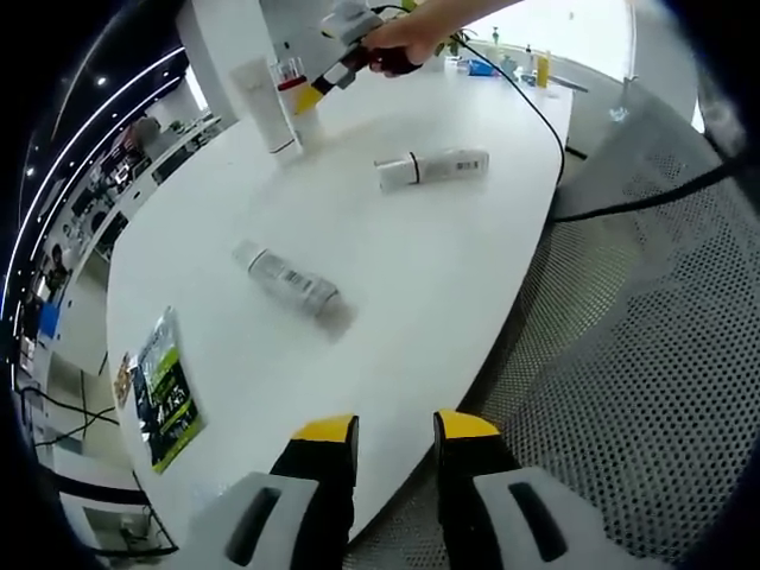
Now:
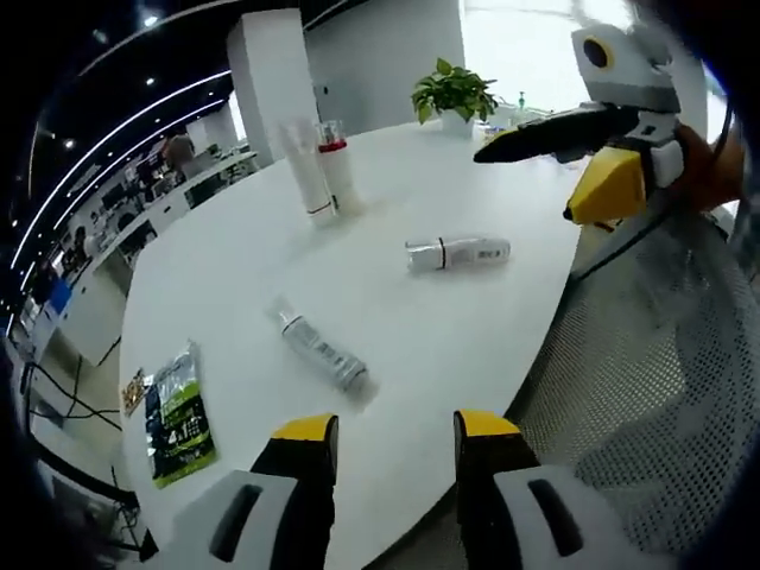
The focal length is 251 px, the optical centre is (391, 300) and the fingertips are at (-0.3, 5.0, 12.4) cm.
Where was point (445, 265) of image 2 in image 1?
[420, 179]
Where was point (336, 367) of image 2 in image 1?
[305, 293]
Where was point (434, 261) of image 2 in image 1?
[406, 176]
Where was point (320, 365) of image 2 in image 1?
[288, 295]
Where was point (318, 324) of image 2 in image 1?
[286, 256]
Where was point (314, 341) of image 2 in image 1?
[280, 271]
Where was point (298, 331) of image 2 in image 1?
[265, 265]
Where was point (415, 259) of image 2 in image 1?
[385, 176]
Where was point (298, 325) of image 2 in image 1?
[264, 259]
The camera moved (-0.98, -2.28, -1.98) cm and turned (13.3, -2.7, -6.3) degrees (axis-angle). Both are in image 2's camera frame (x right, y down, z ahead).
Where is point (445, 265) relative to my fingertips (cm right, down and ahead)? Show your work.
Match in image 1: (420, 179)
Lens distortion: too large to triangulate
Depth: about 27.4 cm
Right of the camera: about 6.1 cm
Down from the camera: about -3.9 cm
Offset = (right, down, depth) - fingertips = (6.1, -3.9, 27.4) - (-0.3, 5.0, 12.4) = (6.4, -8.9, 15.0) cm
Would closing now pinch that exact spot? no
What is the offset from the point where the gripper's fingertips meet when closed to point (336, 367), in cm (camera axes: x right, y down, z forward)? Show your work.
Match in image 1: (305, 293)
Lens distortion: too large to triangulate
Depth: about 17.6 cm
Right of the camera: about -4.0 cm
Down from the camera: about 4.9 cm
Offset = (right, down, depth) - fingertips = (-4.0, 4.9, 17.6) - (-0.3, 5.0, 12.4) = (-3.7, -0.1, 5.2) cm
Would closing now pinch that exact spot? no
